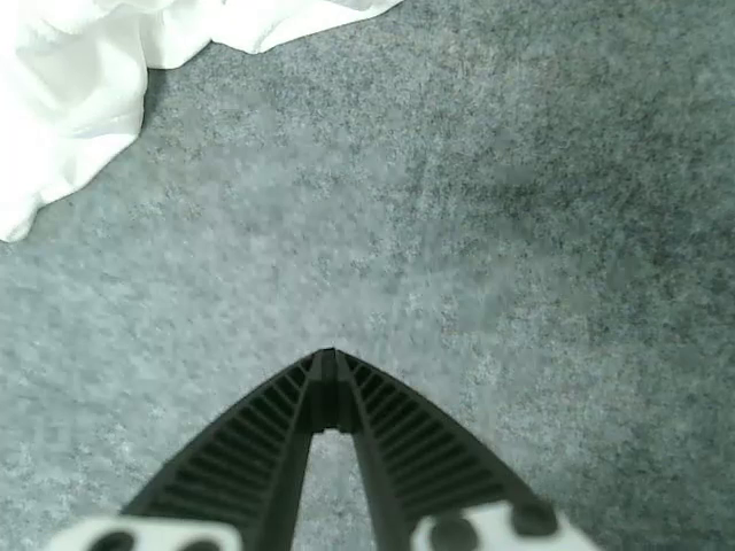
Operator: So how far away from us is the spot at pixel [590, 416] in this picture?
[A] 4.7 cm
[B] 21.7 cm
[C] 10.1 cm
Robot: B
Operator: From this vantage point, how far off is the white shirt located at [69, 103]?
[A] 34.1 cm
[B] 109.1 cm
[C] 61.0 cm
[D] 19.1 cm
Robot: D
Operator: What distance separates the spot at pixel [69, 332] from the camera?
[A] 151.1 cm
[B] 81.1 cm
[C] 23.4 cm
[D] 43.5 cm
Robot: C
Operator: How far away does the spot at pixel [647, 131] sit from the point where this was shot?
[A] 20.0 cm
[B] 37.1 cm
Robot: A
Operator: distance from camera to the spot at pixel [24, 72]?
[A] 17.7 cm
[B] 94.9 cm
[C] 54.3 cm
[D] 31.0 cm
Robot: A
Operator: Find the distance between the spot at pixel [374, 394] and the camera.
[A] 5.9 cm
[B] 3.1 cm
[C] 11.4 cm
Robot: C
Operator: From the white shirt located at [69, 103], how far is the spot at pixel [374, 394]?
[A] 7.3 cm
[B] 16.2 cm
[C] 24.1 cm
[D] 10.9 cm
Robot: B
